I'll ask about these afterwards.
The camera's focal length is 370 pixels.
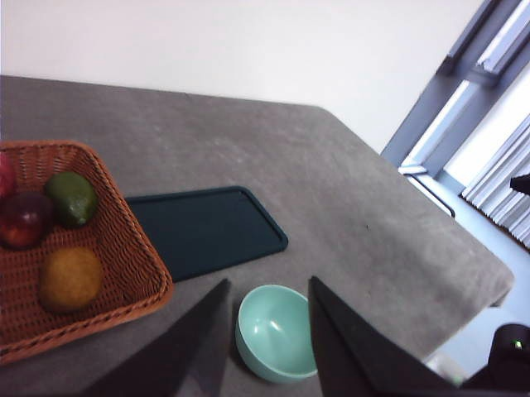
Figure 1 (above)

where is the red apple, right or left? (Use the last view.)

left

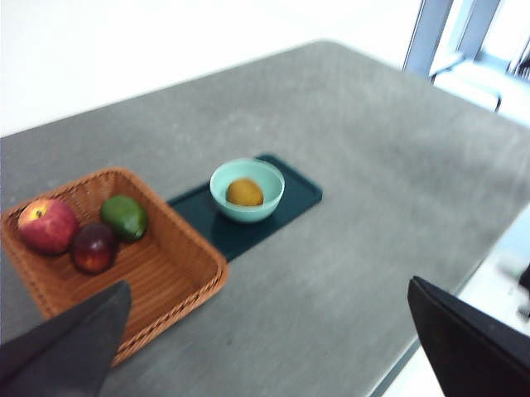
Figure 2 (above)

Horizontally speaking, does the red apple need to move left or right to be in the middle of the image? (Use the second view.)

right

